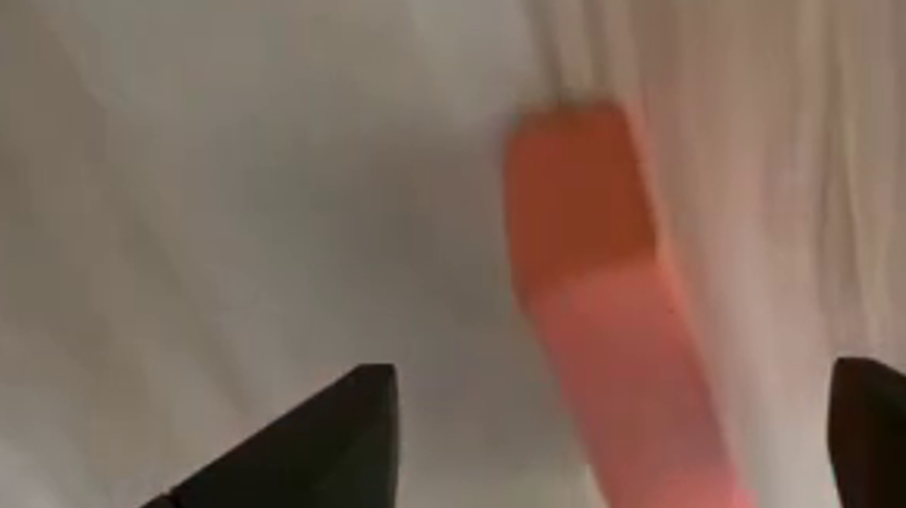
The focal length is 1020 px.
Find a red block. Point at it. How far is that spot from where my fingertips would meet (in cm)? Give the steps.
Where the fingertips would meet: at (630, 402), depth ~ 10.9 cm
Red block: at (628, 406), depth ~ 10.7 cm
Ahead = object depth - fingertip depth = 10.7 - 10.9 = -0.2 cm
Right of the fingertips ~ 0.0 cm
Down from the fingertips ~ 0.0 cm
Total distance = sqrt(ahead**2 + right**2 + down**2) = sqrt((-0.2)**2 + 0.0**2 + 0.0**2) = 0.2 cm
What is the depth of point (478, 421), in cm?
14.9
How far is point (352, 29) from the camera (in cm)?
11.2
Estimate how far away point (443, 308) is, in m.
0.14
